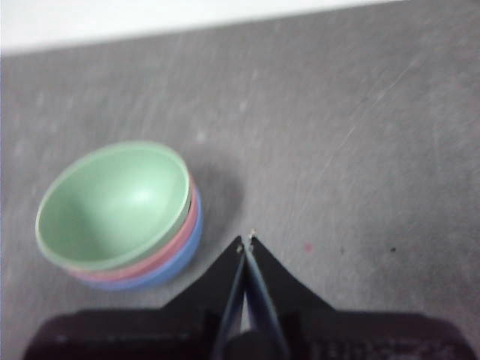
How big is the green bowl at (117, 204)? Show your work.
Actual size ≈ 14.8 cm
Edges: (38, 244), (187, 169)
Size in the image = √((187 − 38)² + (244 − 169)²) = 167 px
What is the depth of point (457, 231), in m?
0.363
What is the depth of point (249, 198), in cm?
43.3
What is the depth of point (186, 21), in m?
0.720
